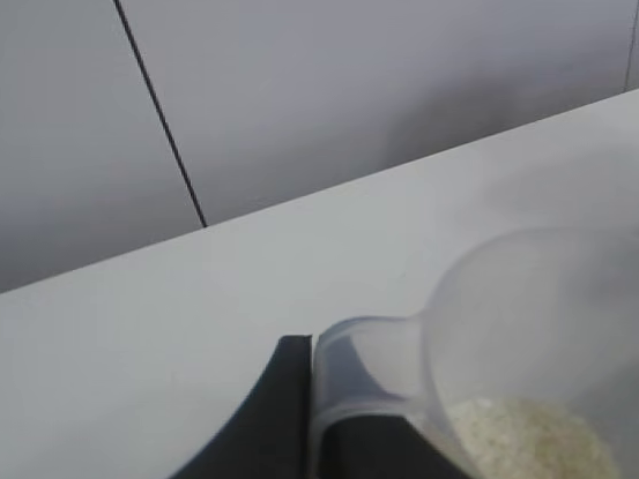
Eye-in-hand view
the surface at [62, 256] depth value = 50.2cm
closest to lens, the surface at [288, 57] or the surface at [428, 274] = The surface at [428, 274]
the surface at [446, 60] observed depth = 47.8cm
